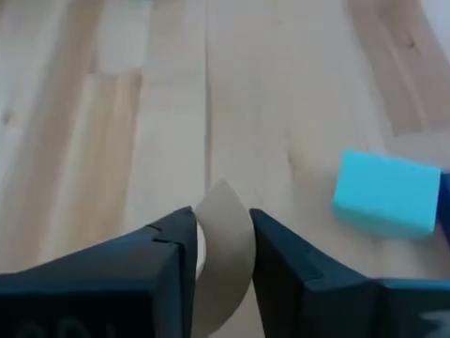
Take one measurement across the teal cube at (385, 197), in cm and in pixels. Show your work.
Actual span ≈ 3.2 cm
Opposite edges: (380, 235), (392, 159)
Span in the image = sqrt((392 - 380)^2 + (235 - 159)^2) = 77 px
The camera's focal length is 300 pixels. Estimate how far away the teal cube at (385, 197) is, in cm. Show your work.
Distance from the camera = focal length * actual span / span in the image = 300 * 3.2 / 77 = 12.5 cm
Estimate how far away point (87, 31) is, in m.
0.244
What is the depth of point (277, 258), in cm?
7.3
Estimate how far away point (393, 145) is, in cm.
14.7
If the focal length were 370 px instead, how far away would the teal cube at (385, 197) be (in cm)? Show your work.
Distance from the camera = focal length * actual span / span in the image = 370 * 3.2 / 77 = 15.4 cm
